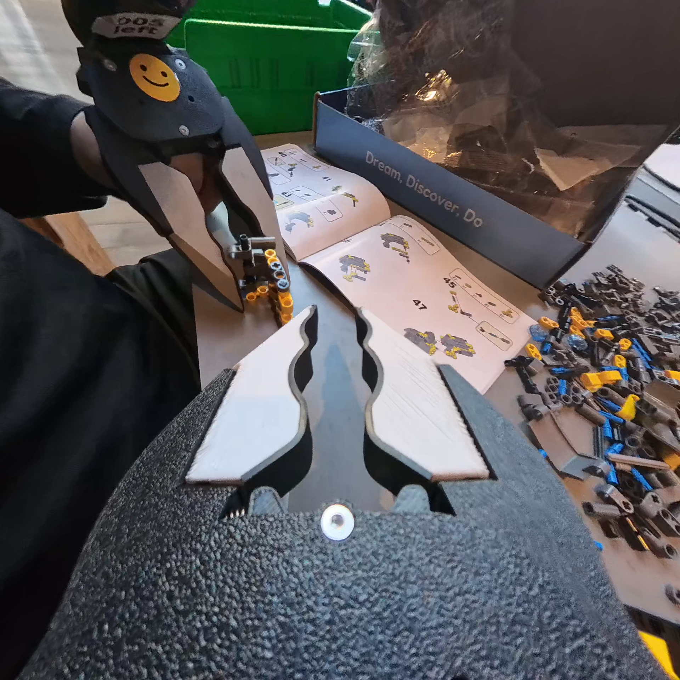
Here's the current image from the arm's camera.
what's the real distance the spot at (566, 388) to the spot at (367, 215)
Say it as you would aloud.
twenty-three centimetres

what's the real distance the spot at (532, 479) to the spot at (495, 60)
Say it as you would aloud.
thirty-nine centimetres

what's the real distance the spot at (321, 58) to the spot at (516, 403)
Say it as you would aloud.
forty-three centimetres

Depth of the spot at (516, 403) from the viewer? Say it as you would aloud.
twenty centimetres

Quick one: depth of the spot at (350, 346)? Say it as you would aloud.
twenty-one centimetres

